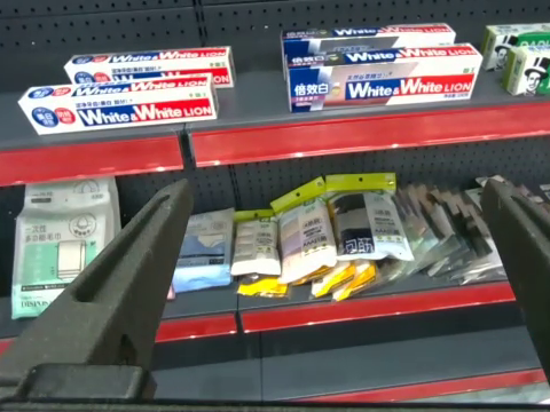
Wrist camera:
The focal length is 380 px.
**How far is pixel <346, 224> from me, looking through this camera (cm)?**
75.6 cm

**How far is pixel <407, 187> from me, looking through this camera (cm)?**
88.4 cm

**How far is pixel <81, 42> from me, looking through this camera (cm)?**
68.5 cm

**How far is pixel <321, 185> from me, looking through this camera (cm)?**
83.7 cm

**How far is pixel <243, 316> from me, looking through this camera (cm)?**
75.4 cm

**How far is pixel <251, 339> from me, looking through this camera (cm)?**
109.2 cm

